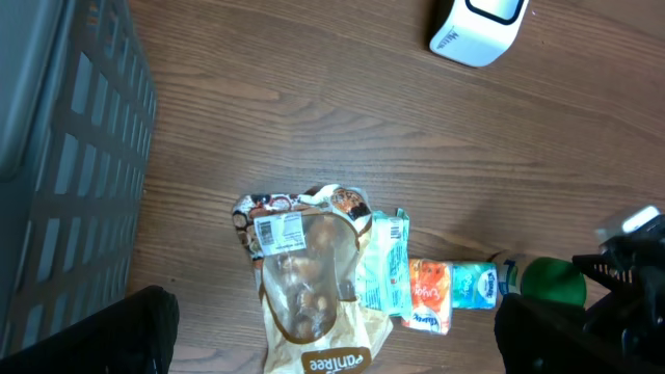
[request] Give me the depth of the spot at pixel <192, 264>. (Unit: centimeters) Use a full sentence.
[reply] The camera is separated from the spot at pixel <192, 264> by 34.8 cm.
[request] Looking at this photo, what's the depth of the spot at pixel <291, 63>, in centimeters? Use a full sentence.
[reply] The depth at the spot at pixel <291, 63> is 39.1 cm.
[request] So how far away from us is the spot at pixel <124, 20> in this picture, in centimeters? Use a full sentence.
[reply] The photo places the spot at pixel <124, 20> at a depth of 19.6 cm.
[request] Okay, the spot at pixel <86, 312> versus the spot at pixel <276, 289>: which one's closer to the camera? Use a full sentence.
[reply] Of the spot at pixel <86, 312> and the spot at pixel <276, 289>, the lower depth value goes to the spot at pixel <86, 312>.
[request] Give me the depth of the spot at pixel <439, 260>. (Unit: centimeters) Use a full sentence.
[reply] The distance from the camera to the spot at pixel <439, 260> is 41.9 cm.
